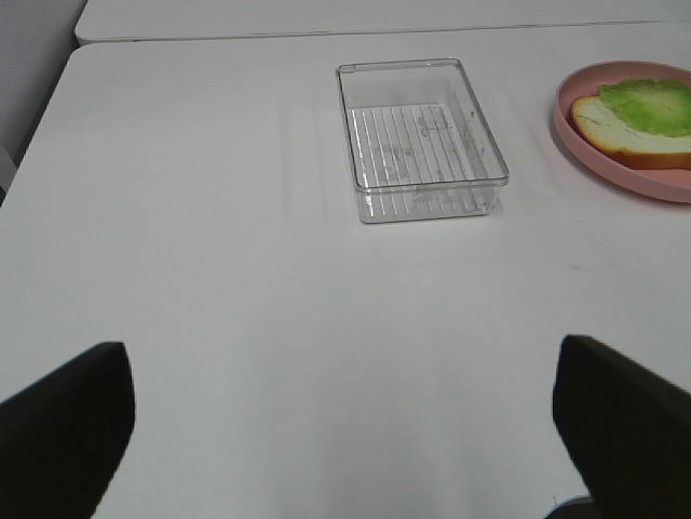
camera to pixel [375, 120] distance pls About 58.0 centimeters.
Who's closer to the camera, pixel [569, 142] or pixel [553, 87]? Pixel [569, 142].
Estimate how far from the lens pixel [555, 96] is. About 55.6 centimeters.
